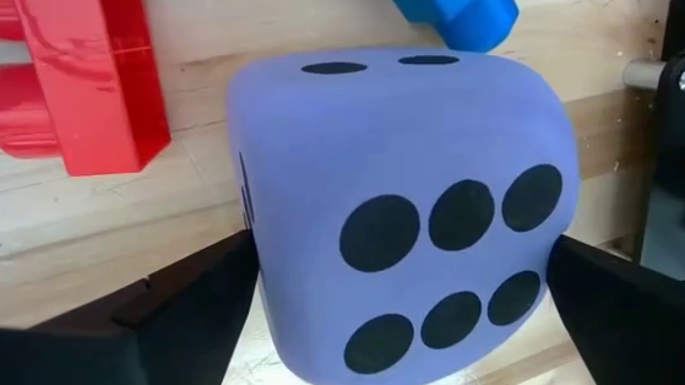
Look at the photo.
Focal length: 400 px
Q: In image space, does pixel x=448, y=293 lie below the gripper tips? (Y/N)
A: Y.
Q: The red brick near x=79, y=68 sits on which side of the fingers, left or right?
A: left
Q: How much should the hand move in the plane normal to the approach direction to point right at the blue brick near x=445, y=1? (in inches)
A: right: 0.5 and up: 2.5
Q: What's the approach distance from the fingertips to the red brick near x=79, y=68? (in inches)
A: 0.2
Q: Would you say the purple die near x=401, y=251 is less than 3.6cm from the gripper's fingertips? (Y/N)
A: Y.
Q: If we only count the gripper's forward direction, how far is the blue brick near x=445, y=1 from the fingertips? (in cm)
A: 3.6
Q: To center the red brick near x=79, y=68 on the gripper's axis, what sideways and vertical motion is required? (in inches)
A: left: 3.2 and up: 1.9
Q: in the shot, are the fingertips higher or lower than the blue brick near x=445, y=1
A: Lower.
